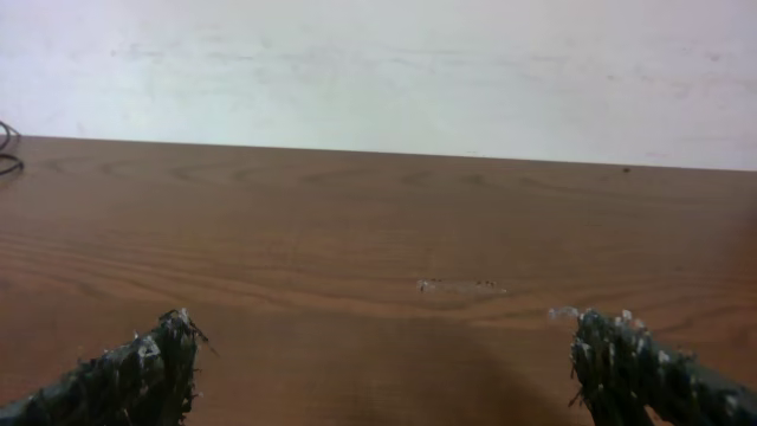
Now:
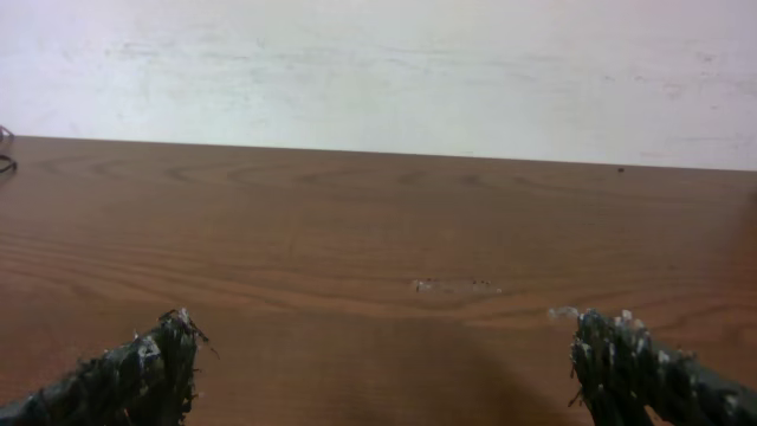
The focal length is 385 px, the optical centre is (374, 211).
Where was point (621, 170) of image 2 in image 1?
[627, 171]
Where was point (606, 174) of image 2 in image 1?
[610, 174]
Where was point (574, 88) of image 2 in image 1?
[578, 88]
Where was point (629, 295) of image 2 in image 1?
[635, 296]
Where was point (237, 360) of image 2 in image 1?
[242, 359]
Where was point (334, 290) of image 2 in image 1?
[338, 290]
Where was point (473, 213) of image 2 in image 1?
[477, 213]
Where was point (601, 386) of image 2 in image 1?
on the gripper
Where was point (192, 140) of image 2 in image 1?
[196, 140]
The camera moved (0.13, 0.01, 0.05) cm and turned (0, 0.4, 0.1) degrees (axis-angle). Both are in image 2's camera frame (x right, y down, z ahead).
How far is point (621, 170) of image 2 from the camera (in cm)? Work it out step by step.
Match in image 1: (627, 171)
Lens distortion: small
With the camera's turn undone = (627, 171) rotated by (0, -0.4, -0.1) degrees = (623, 171)
Shift in x = 623 - 621 = 2 px, too small to triangulate
Depth: about 57.4 cm
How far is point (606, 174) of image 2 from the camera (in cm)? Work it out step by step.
Match in image 1: (610, 174)
Lens distortion: small
With the camera's turn undone = (610, 174) rotated by (0, -0.4, -0.1) degrees = (606, 174)
Shift in x = 606 - 606 = 0 px, too small to triangulate
Depth: about 56.5 cm
